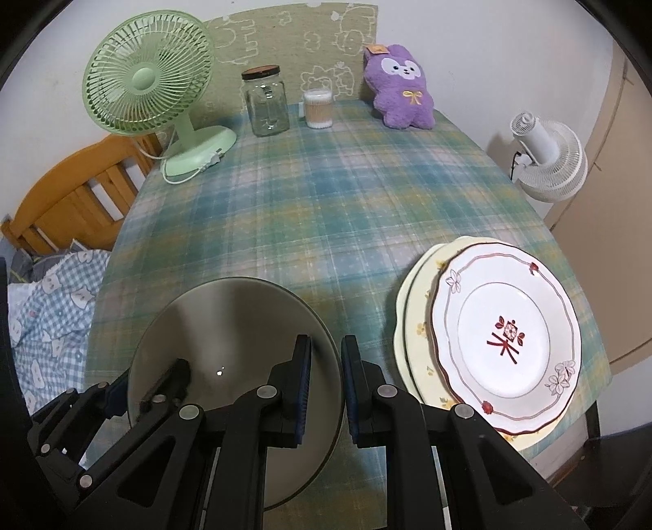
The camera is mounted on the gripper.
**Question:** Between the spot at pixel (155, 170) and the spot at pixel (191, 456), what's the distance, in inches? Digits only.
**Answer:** 22.2

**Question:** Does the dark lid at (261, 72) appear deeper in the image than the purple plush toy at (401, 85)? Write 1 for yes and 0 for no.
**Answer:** 0

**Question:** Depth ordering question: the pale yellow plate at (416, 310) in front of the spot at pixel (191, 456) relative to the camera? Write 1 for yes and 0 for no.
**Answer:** 0

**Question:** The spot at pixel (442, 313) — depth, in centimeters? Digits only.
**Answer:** 17.5

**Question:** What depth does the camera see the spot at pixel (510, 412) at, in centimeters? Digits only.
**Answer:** 13.3

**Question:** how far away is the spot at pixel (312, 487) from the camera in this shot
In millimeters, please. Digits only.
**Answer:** 152

